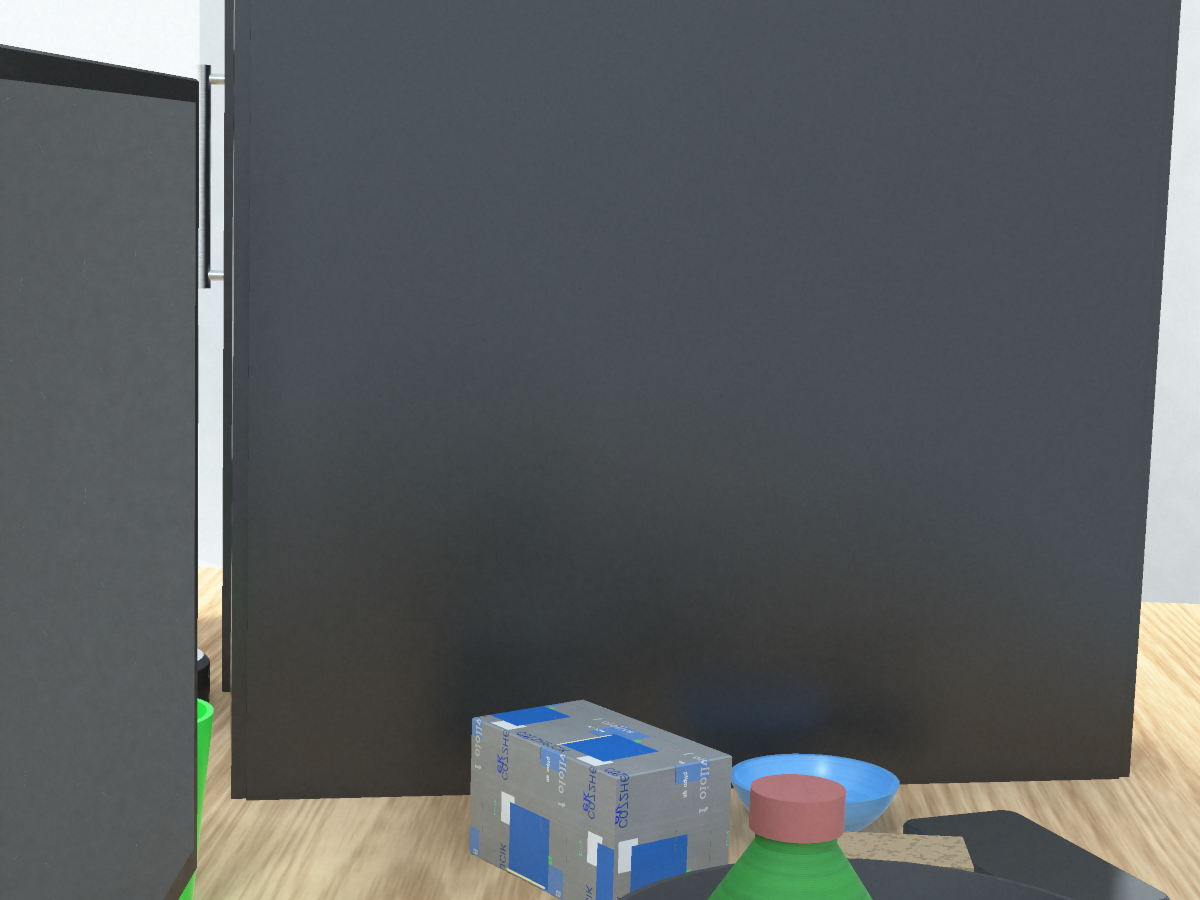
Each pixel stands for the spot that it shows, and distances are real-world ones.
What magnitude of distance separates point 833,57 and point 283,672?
45.6 centimetres

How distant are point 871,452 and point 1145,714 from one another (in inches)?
13.52

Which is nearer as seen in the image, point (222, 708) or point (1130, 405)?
point (1130, 405)

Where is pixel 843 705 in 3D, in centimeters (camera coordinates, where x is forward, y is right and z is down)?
(121.9, 14.1, 14.8)

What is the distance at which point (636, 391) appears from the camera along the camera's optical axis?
1.17 metres

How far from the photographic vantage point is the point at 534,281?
1152 millimetres

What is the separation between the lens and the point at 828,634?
3.973 feet

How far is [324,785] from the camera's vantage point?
117.2cm

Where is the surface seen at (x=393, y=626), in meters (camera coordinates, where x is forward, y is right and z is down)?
(1.166, -0.115, 0.098)

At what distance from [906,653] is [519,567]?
0.23 meters

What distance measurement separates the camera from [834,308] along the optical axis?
118.4 cm

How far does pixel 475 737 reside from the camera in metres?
1.08

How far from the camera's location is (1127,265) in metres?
1.21

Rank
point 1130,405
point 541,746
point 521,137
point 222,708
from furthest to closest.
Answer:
point 222,708
point 1130,405
point 521,137
point 541,746

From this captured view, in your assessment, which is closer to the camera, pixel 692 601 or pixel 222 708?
pixel 692 601

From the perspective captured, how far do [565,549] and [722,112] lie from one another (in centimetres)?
25.8

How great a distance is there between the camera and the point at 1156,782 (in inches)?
49.27
